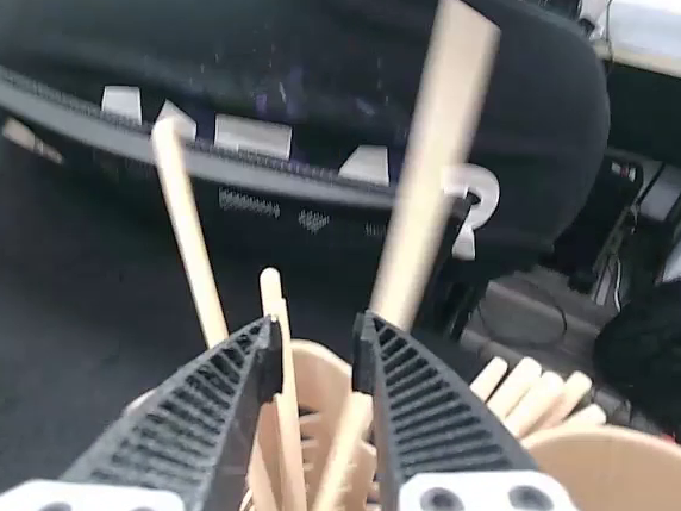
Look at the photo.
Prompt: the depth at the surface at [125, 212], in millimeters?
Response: 442 mm.

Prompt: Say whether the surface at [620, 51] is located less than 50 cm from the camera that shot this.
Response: No.

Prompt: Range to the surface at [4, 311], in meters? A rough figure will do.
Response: 0.36 m.

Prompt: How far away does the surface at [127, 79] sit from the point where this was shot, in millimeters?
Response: 391 mm.

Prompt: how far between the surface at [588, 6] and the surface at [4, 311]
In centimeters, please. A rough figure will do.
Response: 130 cm.

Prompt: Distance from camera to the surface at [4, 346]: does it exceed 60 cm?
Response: No.

